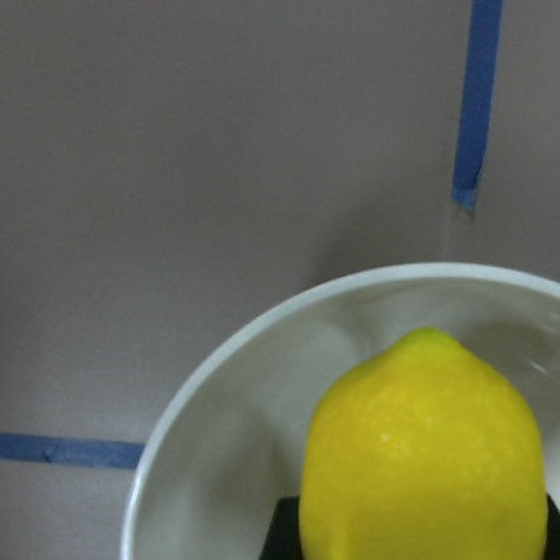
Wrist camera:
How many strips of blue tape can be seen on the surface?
Two strips of blue tape can be seen.
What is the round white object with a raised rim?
It is a white bowl.
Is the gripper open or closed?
Closed around an object.
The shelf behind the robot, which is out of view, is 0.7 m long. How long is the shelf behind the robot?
0.7 m
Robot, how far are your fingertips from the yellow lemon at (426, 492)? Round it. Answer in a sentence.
The yellow lemon at (426, 492) is located 4 cm from the end effector's fingertips.
